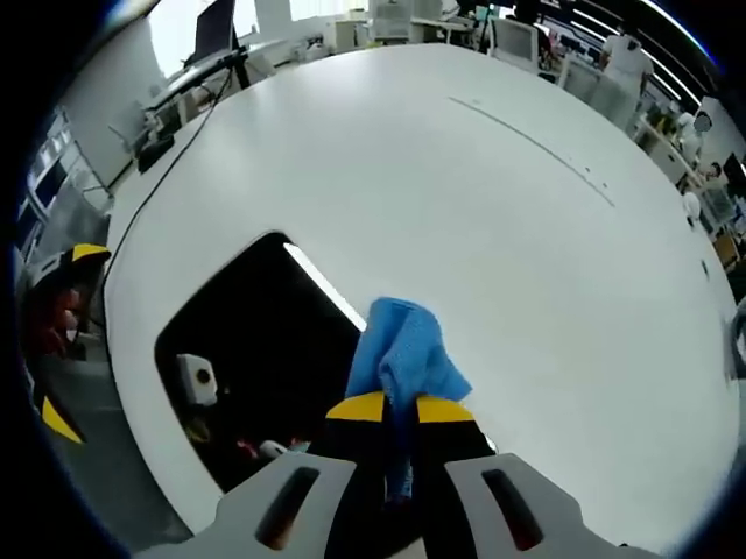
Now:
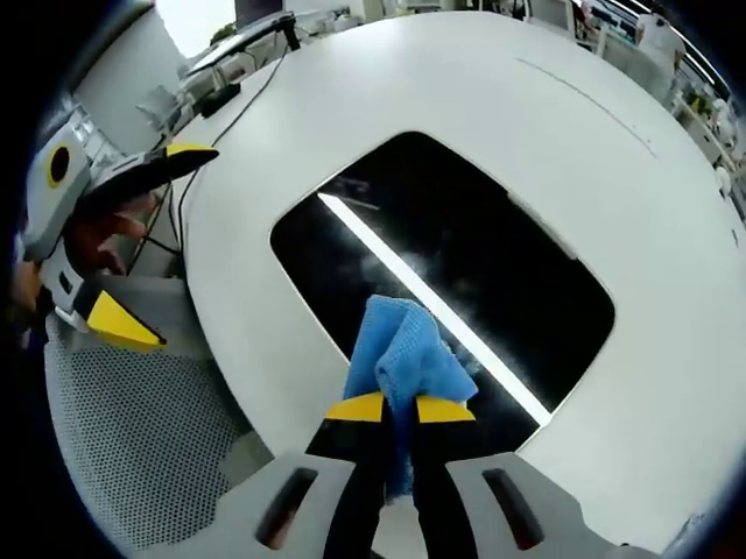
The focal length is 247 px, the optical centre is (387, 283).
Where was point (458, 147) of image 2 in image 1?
[321, 249]
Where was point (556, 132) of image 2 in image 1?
[469, 200]
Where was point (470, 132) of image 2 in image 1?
[343, 222]
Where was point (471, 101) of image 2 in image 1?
[362, 172]
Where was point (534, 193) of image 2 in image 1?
hidden
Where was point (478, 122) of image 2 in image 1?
[358, 205]
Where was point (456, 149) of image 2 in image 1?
[316, 254]
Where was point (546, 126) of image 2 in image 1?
[456, 194]
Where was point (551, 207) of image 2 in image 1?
hidden
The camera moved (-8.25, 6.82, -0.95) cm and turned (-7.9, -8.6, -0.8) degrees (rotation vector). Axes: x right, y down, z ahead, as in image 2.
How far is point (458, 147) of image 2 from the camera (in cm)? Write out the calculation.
In image 1: (321, 249)
Lens distortion: too large to triangulate
Depth by eye ≈ 18.2 cm
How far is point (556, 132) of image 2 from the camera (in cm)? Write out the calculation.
In image 1: (469, 200)
Lens distortion: too large to triangulate
Depth by eye ≈ 18.0 cm
